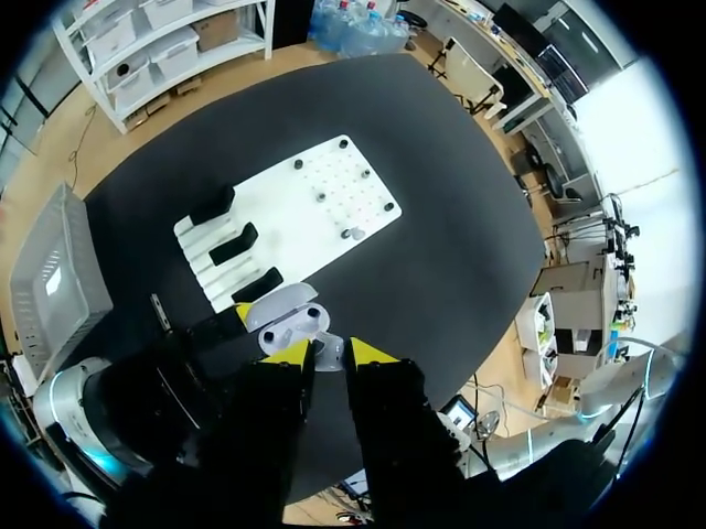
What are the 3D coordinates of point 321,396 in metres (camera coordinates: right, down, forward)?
(-0.024, 0.194, 0.283)

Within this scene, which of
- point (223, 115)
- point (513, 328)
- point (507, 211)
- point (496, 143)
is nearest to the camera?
point (223, 115)

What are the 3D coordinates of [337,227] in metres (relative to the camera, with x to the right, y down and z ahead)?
(-0.002, -0.040, 0.313)

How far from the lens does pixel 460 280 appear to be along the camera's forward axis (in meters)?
0.358

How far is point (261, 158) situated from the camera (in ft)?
1.009

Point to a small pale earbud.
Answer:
(324,351)

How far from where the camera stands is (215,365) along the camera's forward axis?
25.5 centimetres

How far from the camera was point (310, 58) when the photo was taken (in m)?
1.234

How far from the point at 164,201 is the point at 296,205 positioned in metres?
0.203

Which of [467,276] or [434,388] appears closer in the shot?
[434,388]

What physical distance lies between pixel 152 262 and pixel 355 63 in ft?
1.785

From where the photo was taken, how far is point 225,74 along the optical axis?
3.533ft

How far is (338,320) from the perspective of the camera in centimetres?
30.3

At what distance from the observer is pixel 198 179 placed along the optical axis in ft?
0.926

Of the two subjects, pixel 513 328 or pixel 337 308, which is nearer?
pixel 337 308

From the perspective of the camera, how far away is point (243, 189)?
0.290 m

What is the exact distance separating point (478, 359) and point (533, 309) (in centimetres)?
129.6

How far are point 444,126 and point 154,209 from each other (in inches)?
22.00
